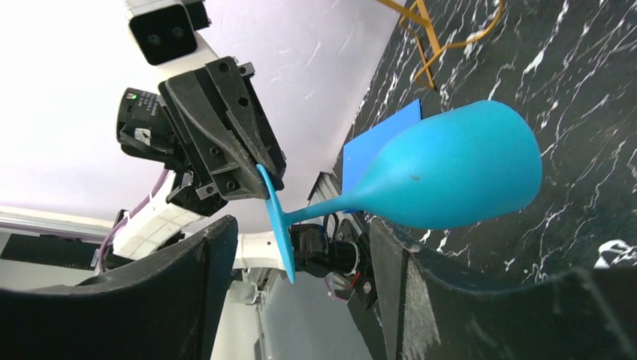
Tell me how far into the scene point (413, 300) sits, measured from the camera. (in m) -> Around 0.084 m.
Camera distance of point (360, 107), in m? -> Point (360, 107) sits about 0.767 m away.
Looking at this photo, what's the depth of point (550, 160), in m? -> 0.351 m from the camera.
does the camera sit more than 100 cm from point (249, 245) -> No.
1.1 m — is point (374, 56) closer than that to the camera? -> Yes.
